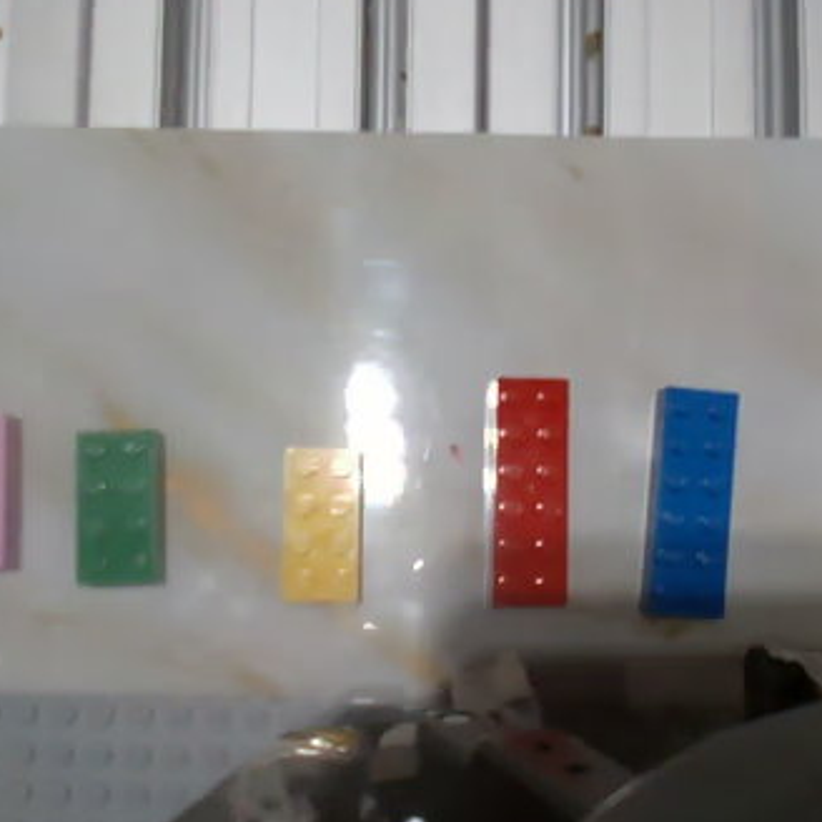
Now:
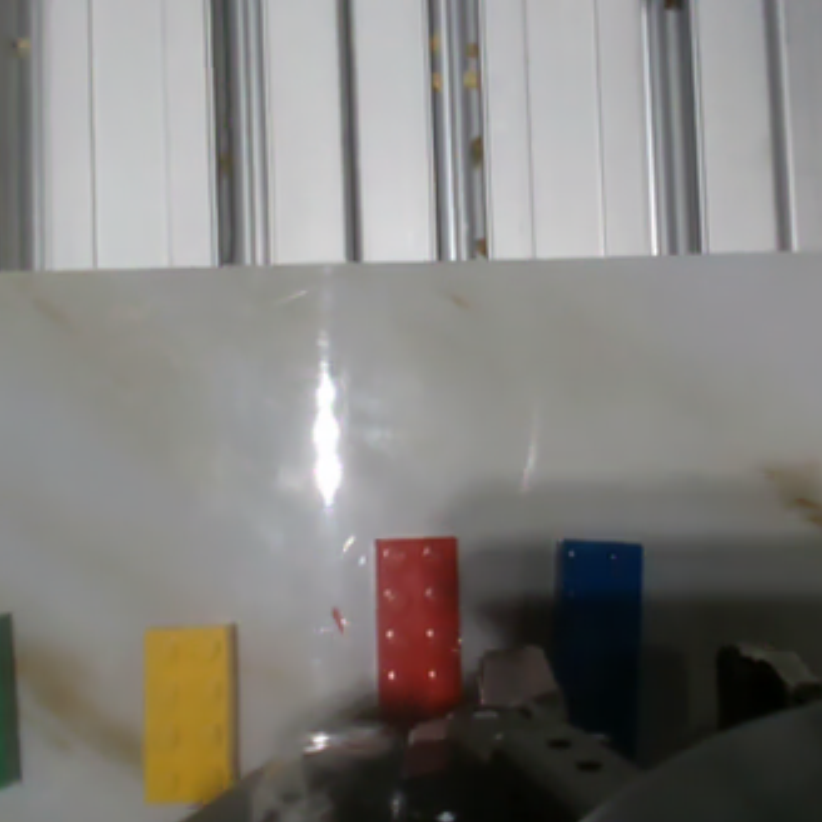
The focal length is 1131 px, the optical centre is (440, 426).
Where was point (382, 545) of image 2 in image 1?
[503, 383]
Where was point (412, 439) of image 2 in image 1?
[528, 295]
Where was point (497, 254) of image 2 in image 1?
[613, 132]
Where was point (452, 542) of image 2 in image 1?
[564, 384]
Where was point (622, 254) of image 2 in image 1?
[728, 135]
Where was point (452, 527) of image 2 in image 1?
[564, 371]
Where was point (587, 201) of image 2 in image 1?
[695, 89]
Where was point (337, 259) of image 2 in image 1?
[466, 129]
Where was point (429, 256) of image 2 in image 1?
[551, 131]
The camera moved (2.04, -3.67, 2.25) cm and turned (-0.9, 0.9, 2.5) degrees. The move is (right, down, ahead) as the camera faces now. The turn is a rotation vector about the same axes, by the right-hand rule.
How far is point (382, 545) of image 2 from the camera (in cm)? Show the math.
Same point in image 1: (503, 383)
Lens distortion: small
Corrected for the turn = (503, 383) rotated by (0.9, -0.9, -2.5) degrees = (483, 363)
Shift in y = 363 - 545 = -182 px
Pixels from centre = 363 - 426 = -63 px
Depth = (focal length * move down - pixels from centre * move ahead) / shift = (1131 * (-3.67) - (-63) * 2.25) / (-182) = (-4150.77 - (-141.75)) / (-182) = -4009.02 / (-182) = 22.0 cm
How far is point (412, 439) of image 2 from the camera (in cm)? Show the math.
Same point in image 1: (528, 295)
Lens distortion: small
Corrected for the turn = (528, 295) rotated by (0.9, -0.9, -2.5) degrees = (504, 274)
Shift in y = 274 - 439 = -165 px
Pixels from centre = 274 - 426 = -152 px
Depth = (focal length * move down - pixels from centre * move ahead) / shift = (1131 * (-3.67) - (-152) * 2.25) / (-165) = (-4150.77 - (-342)) / (-165) = -3808.77 / (-165) = 23.1 cm
